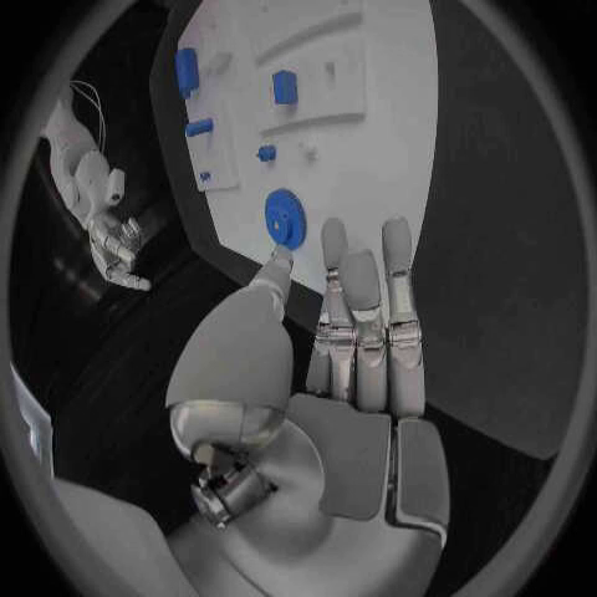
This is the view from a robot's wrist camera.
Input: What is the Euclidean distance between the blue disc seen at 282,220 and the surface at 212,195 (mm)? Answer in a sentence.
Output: The distance of the blue disc seen at 282,220 from the surface at 212,195 is about 206 mm.
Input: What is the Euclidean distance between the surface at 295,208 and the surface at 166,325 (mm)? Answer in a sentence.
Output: The distance of the surface at 295,208 from the surface at 166,325 is about 981 mm.
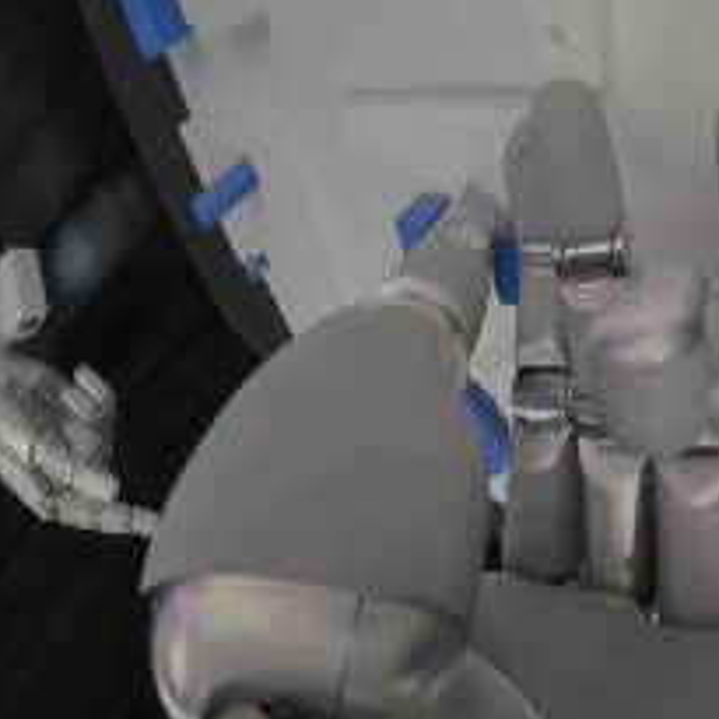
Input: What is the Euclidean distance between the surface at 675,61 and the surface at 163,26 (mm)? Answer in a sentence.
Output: The distance of the surface at 675,61 from the surface at 163,26 is about 249 mm.
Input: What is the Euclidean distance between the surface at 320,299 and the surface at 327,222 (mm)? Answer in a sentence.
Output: The distance of the surface at 320,299 from the surface at 327,222 is about 73 mm.
